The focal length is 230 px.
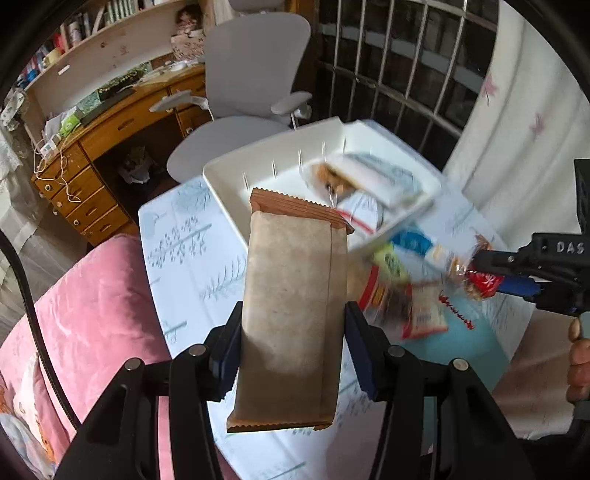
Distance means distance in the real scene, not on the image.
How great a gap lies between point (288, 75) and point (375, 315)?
822 mm

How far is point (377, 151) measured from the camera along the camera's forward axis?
1.277 feet

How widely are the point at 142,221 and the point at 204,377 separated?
0.424 meters

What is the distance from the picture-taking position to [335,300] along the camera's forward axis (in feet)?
0.349

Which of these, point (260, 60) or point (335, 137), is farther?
point (260, 60)

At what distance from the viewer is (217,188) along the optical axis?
0.351 meters

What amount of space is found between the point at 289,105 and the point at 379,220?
1.479ft

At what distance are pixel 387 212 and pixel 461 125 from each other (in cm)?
51.8

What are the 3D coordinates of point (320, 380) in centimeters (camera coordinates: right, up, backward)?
(1.2, -6.0, -9.2)

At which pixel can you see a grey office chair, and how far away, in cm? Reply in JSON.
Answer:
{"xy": [251, 89], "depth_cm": 73.0}

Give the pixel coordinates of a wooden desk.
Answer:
(111, 126)

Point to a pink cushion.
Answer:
(89,310)

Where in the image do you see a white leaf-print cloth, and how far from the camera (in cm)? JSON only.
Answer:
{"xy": [192, 255], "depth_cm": 33.8}

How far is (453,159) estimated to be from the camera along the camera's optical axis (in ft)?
1.355

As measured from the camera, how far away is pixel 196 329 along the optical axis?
27.9 centimetres

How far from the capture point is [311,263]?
0.352 ft

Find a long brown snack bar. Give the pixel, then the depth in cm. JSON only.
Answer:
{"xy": [293, 303], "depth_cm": 10.2}

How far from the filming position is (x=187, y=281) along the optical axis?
0.315 m

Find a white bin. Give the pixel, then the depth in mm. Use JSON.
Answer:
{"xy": [229, 174], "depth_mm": 356}

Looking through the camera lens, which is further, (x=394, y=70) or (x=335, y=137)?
(x=394, y=70)

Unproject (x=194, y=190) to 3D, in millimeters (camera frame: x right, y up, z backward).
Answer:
(-196, 117, -412)

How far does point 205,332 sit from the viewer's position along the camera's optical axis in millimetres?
278

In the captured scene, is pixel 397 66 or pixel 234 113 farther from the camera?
pixel 234 113
